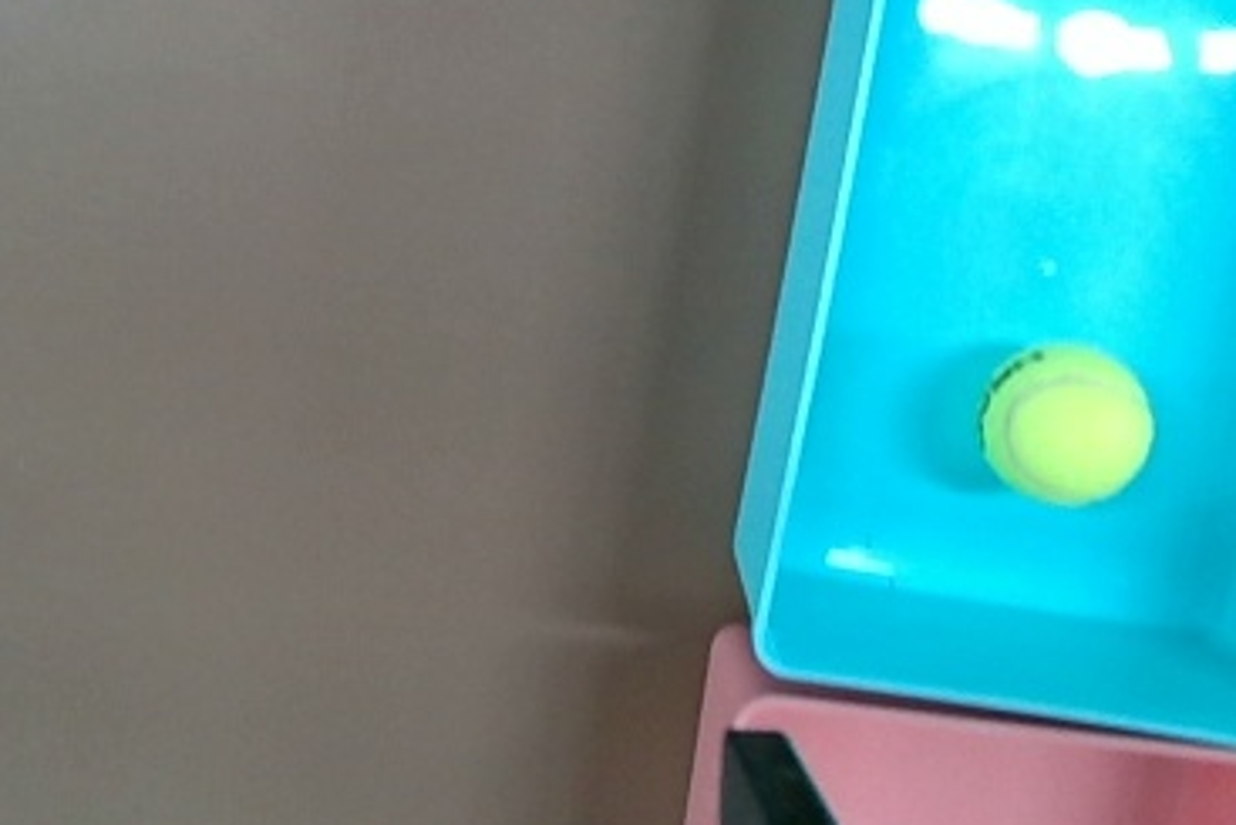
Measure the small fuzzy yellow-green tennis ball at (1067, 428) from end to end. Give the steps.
Actual size ≈ 6.3 cm
Endpoints: (1067, 345), (1067, 503)
Size in pixels = 503 - 345 = 158 px
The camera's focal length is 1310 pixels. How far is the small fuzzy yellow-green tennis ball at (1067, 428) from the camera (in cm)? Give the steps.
Distance from the camera = focal length · actual size / size in pixels = 1310 · 6.3 / 158 = 52.2 cm
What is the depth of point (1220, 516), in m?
0.570
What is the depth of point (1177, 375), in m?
0.564
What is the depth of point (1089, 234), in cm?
55.9
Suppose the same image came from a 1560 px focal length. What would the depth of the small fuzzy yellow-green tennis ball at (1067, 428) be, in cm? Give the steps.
Distance from the camera = focal length · actual size / size in pixels = 1560 · 6.3 / 158 = 62.2 cm
